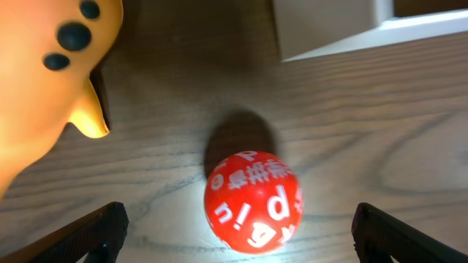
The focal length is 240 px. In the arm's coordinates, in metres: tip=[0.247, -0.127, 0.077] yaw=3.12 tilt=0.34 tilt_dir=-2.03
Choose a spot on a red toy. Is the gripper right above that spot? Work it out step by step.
Red toy: at (252, 192)
Going straight down, the gripper lands at: (223, 181)
Offset right in the picture: about 0.015 m
Offset up in the picture: about -0.003 m
Picture right, in the arm's axes = (cos(yaw), sin(yaw)) = (cos(3.12), sin(3.12)) = (-1.000, 0.022)
Picture up, in the arm's axes = (-sin(yaw), cos(yaw)) = (-0.022, -1.000)
Move = offset right * picture right + offset up * picture up = 0.015 * (-1.000, 0.022) + (-0.003) * (-0.022, -1.000) = (-0.015, 0.003) m
Target = tip + move = (0.247, -0.127) + (-0.015, 0.003) = (0.232, -0.124) m
Length of the move = sqrt((-0.015)^2 + 0.003^2) = 0.015 m
Lined up (within 0.02 m)? 0.015 < 0.02, so yes
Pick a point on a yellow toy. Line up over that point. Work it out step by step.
Yellow toy: at (59, 32)
Going straight down, the gripper lands at: (223, 181)
Offset right in the picture: about -0.072 m
Offset up in the picture: about 0.073 m
Picture right, in the arm's axes = (cos(yaw), sin(yaw)) = (cos(3.12), sin(3.12)) = (-1.000, 0.022)
Picture up, in the arm's axes = (-sin(yaw), cos(yaw)) = (-0.022, -1.000)
Move = offset right * picture right + offset up * picture up = -0.072 * (-1.000, 0.022) + 0.073 * (-0.022, -1.000) = (0.070, -0.075) m
Target = tip + move = (0.247, -0.127) + (0.070, -0.075) = (0.317, -0.202) m
Length of the move = sqrt(0.070^2 + (-0.075)^2) = 0.103 m
Lined up already (within 0.02 m)? 0.103 >= 0.02, so no
